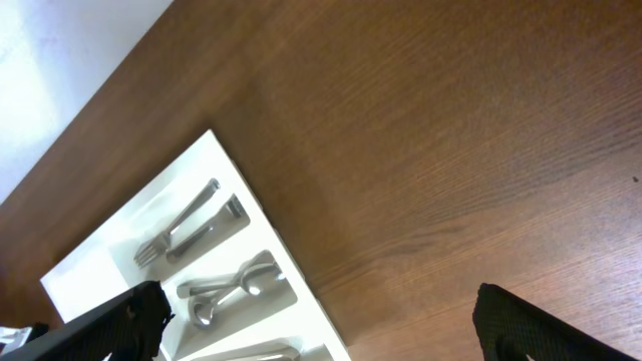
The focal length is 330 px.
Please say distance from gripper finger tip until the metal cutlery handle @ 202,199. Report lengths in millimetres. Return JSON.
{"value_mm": 375}

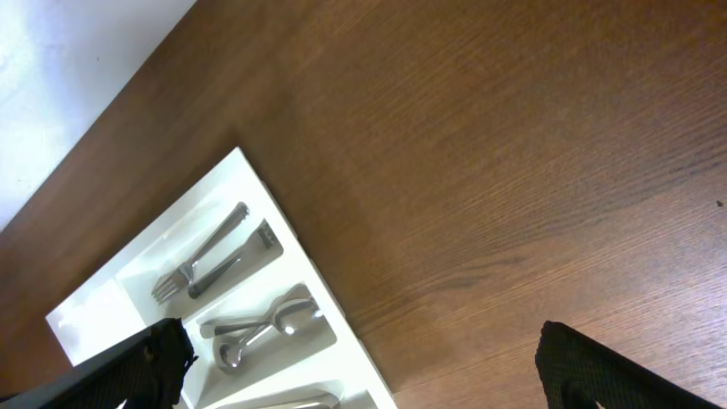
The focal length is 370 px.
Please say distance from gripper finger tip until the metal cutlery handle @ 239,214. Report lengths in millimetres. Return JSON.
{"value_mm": 362}

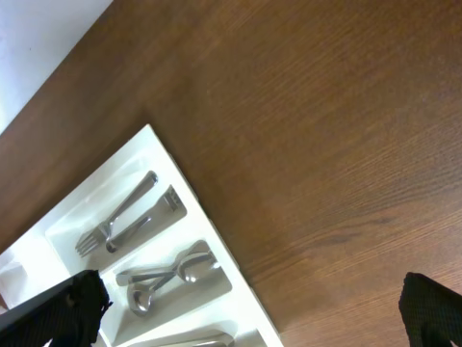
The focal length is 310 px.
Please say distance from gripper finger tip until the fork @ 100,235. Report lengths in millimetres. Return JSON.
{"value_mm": 441}

